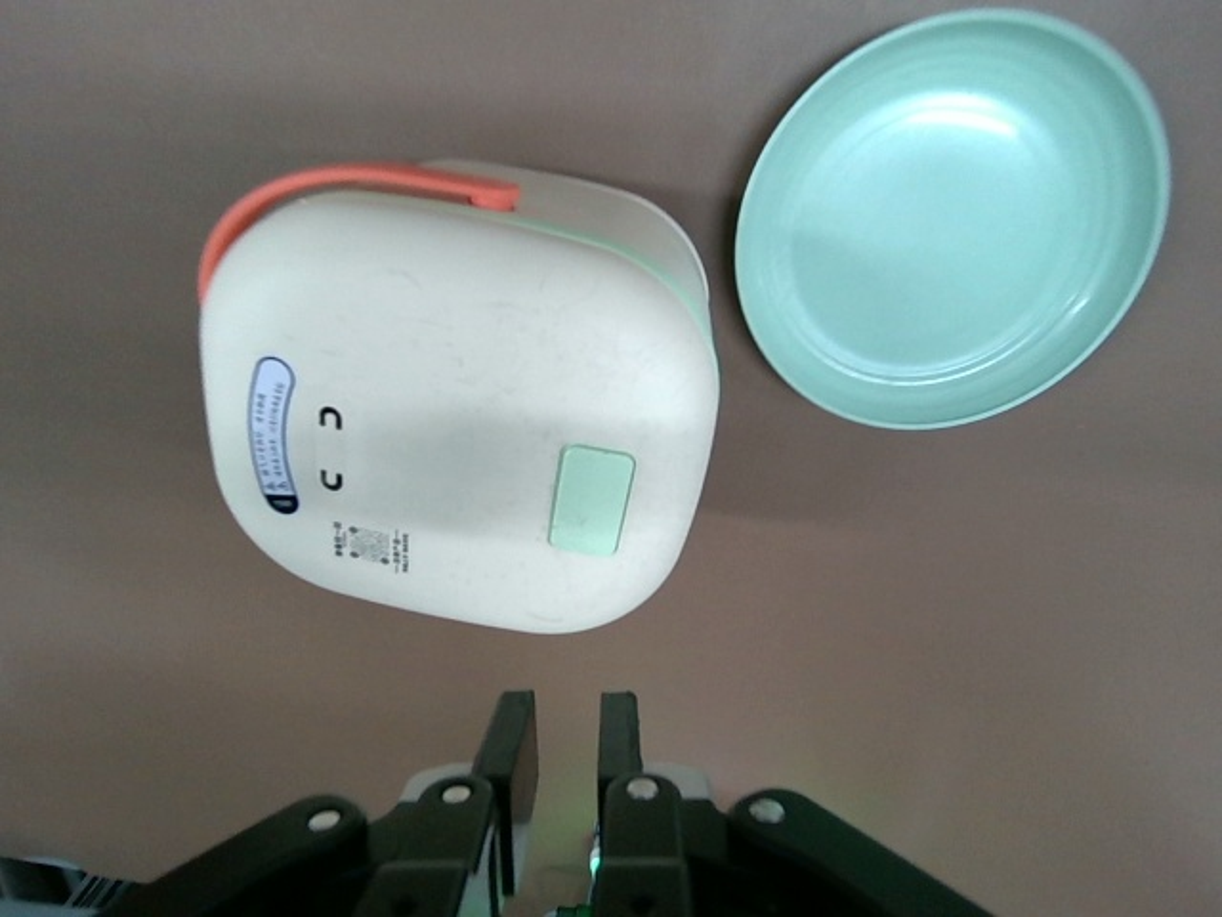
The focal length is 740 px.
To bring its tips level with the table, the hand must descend 29.6 cm.
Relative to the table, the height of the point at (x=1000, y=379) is 1.7 cm.
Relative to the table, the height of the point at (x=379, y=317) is 18.5 cm.
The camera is 40.4 cm above the table.
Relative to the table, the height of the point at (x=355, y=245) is 17.6 cm.
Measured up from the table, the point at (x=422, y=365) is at 18.6 cm.
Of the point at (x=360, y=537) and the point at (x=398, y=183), the point at (x=360, y=537) is higher.
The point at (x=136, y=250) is 0.0 cm above the table.
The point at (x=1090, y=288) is 1.5 cm above the table.
